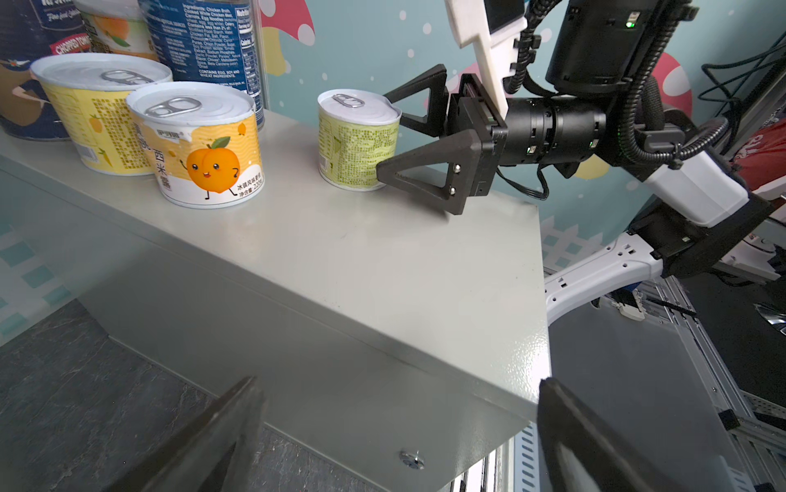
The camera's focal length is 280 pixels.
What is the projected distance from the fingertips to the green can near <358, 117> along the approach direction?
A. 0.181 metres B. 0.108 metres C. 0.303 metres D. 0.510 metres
A
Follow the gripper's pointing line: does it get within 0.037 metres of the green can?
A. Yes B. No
B
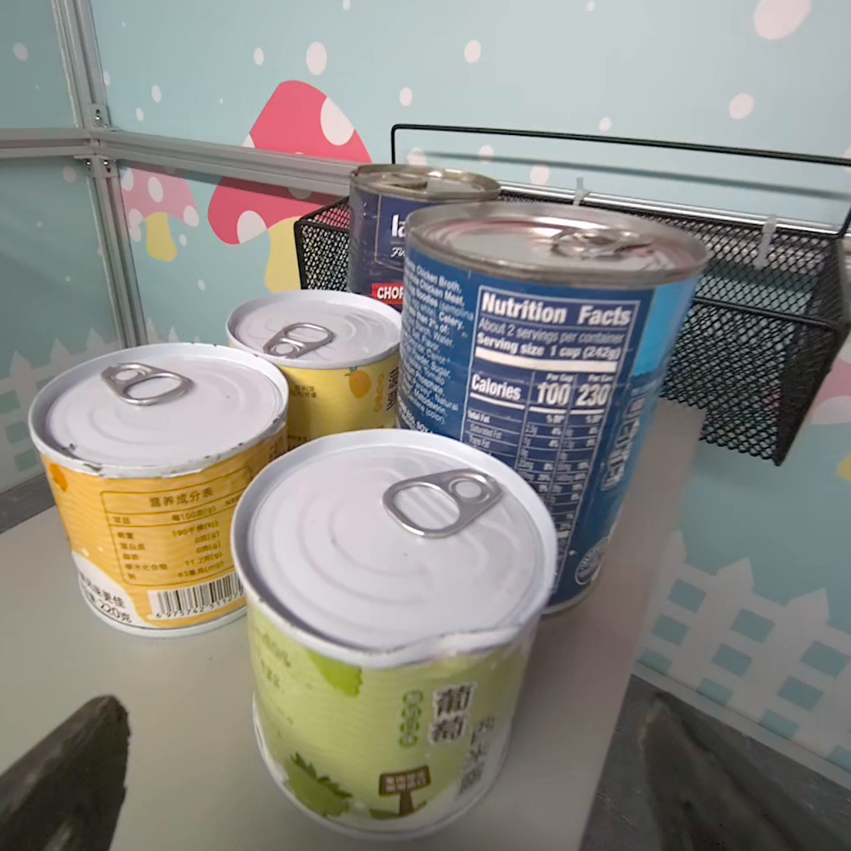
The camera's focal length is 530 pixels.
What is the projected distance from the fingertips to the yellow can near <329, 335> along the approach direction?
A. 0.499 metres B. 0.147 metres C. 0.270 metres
B
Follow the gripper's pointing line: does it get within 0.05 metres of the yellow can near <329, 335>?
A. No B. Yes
B
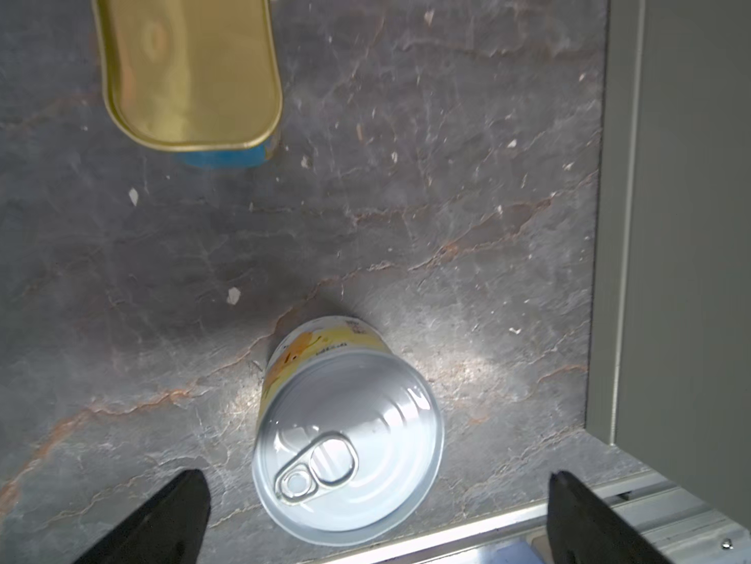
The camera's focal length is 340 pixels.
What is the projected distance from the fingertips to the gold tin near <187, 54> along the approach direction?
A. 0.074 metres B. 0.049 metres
A
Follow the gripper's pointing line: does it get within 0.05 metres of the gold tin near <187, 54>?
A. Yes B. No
B
